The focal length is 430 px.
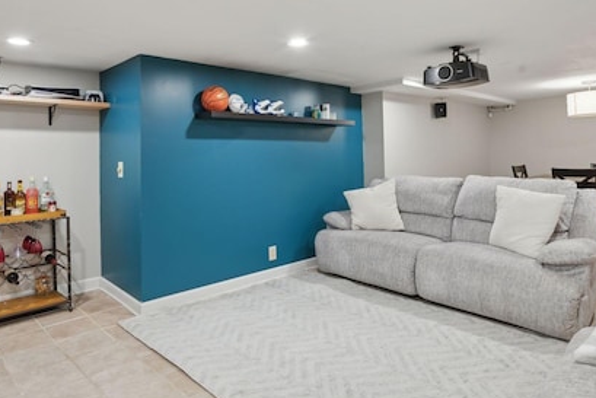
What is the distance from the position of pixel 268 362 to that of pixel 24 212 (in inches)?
92.7

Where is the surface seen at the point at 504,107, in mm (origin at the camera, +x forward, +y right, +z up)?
(7399, 3509, 1580)

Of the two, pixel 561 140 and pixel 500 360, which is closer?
pixel 500 360

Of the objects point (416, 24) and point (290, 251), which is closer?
point (416, 24)

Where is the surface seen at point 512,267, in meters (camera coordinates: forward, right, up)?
(3.18, 1.52, -0.48)

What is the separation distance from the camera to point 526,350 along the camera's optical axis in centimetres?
286

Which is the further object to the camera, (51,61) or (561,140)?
(561,140)

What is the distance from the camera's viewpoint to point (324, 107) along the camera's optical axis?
473 centimetres

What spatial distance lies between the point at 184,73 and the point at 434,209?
262 cm

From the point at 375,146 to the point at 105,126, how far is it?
3106mm

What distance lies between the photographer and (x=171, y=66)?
359 cm

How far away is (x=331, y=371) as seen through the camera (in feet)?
8.62

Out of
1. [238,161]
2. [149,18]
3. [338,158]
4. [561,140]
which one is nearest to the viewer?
[149,18]

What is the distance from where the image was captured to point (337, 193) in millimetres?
5097

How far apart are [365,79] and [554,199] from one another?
2.29 m

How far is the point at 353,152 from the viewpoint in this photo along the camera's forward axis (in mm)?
5327

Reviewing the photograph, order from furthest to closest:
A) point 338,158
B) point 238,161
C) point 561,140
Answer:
point 561,140
point 338,158
point 238,161

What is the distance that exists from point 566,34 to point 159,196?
11.1 ft

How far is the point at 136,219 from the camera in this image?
3558 mm

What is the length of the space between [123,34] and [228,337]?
221 cm

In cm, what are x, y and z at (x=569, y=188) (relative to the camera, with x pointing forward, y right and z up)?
(344, 210, 9)

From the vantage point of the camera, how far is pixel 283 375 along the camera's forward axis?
2.58m

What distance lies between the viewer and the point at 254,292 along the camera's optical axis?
4.04 m
